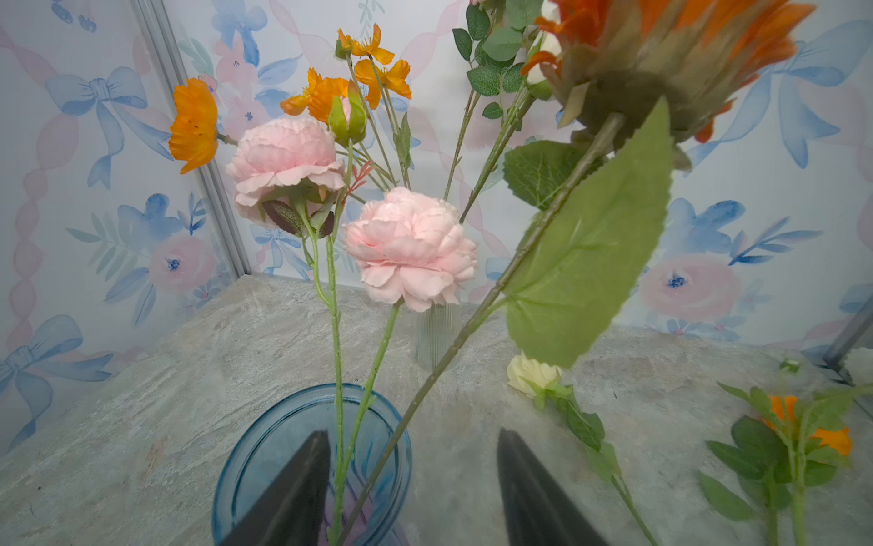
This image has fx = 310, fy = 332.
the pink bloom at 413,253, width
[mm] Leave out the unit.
59
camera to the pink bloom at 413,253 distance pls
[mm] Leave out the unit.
149
